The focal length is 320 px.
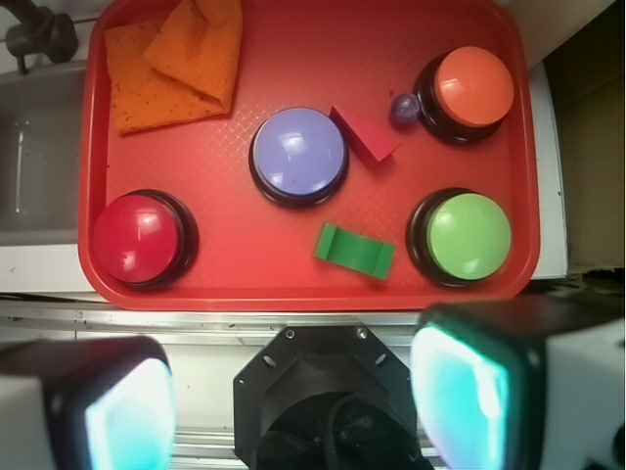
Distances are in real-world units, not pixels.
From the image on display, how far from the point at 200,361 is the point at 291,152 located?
0.678ft

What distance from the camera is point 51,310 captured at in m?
0.305

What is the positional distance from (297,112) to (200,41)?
0.121 meters

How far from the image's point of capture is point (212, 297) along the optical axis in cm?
28.7

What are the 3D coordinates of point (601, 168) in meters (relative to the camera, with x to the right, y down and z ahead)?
(0.288, -0.067, 0.277)

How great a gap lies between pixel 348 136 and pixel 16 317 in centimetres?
37.8

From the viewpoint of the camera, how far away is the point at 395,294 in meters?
0.286

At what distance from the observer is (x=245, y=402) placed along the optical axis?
0.880 feet

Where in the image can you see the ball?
[404,110]

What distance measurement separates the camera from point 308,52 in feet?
0.989

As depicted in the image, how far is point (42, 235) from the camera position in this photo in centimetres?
31.8

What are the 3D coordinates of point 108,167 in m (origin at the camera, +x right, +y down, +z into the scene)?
(-0.184, -0.070, 0.305)

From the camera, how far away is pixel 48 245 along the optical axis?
314 millimetres

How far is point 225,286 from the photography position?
0.298 m

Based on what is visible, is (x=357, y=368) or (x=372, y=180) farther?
(x=372, y=180)

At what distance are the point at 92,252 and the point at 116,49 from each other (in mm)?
200

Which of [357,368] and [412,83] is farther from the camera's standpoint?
[412,83]
